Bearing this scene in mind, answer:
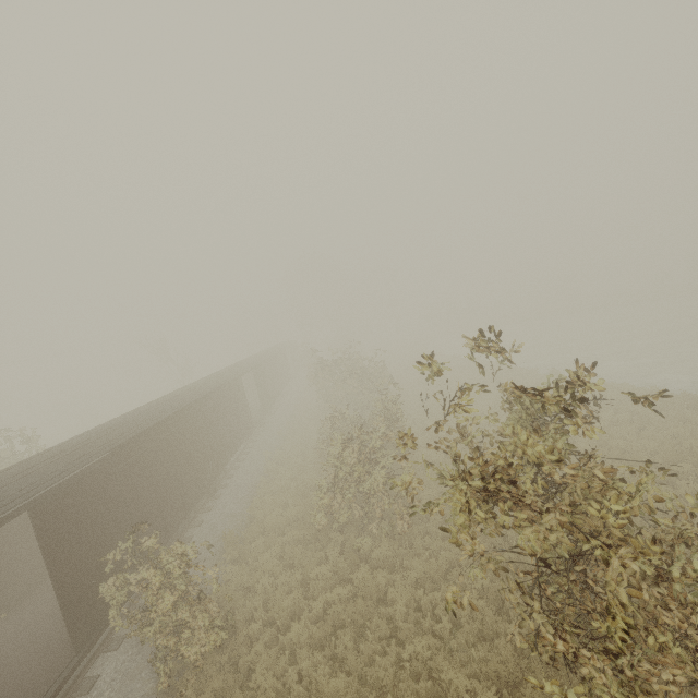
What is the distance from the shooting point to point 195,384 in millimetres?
19031

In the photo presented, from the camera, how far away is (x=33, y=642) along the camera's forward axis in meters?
8.00

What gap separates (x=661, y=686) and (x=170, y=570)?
333 inches

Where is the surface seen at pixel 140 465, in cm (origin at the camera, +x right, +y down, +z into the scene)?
(-641, 356, 1070)

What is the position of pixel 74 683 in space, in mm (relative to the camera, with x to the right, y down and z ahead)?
(-6318, 7700, 8039)

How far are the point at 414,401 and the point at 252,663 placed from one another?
19098 mm

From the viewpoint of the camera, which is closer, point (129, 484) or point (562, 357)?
point (129, 484)

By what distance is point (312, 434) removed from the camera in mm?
23922

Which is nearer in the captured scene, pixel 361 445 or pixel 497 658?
pixel 497 658

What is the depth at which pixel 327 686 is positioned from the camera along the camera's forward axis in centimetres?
698

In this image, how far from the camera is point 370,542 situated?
11016 mm

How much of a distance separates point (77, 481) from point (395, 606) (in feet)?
27.0

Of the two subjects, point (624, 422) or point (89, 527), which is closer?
point (89, 527)

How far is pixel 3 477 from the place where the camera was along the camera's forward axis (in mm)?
8188

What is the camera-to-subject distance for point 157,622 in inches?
299

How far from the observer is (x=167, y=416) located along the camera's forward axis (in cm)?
1272

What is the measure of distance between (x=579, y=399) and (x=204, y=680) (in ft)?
31.8

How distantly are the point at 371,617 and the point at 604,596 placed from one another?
6.56 m

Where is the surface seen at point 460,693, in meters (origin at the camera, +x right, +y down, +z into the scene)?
(2.09, 6.42, 6.52)

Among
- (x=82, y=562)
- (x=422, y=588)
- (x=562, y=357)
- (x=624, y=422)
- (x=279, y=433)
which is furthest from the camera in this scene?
(x=562, y=357)

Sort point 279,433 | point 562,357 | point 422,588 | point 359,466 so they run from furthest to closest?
point 562,357 > point 279,433 > point 359,466 > point 422,588
